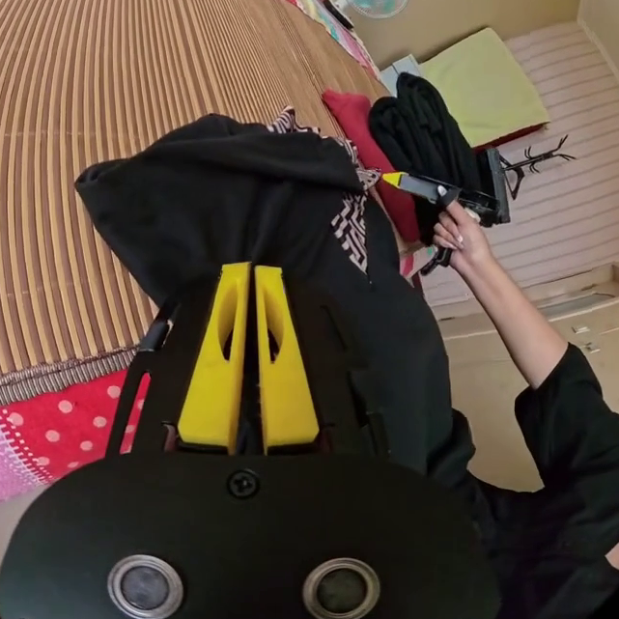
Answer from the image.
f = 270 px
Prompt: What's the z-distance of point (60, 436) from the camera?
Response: ~115 millimetres

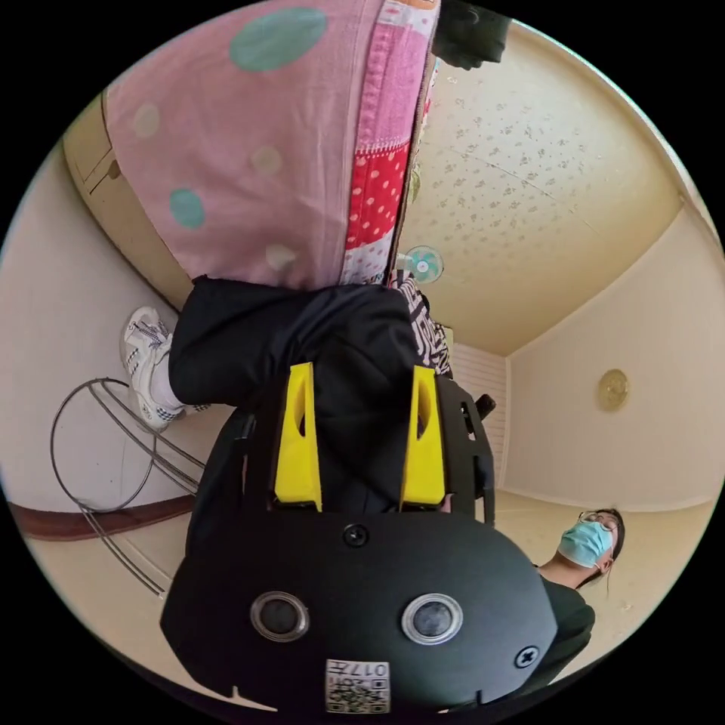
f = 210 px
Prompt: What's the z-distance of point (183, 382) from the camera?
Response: ~302 millimetres

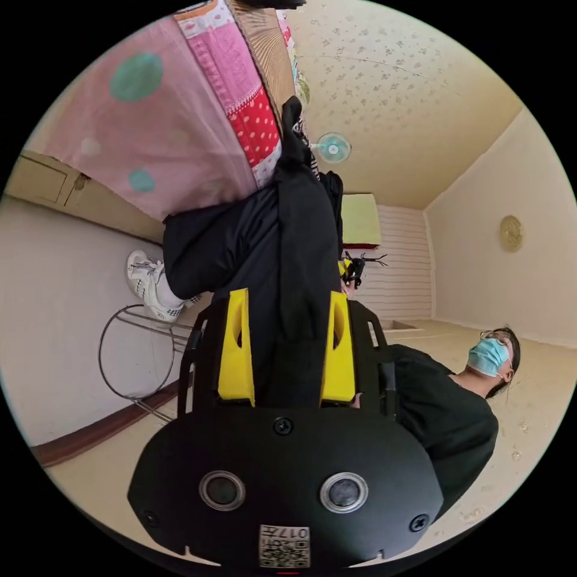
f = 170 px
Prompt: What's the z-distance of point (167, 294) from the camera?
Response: ~464 millimetres

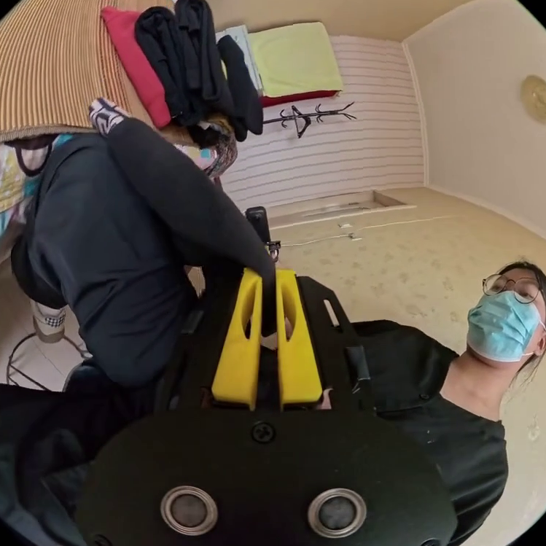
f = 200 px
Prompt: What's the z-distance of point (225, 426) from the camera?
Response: ~48 millimetres

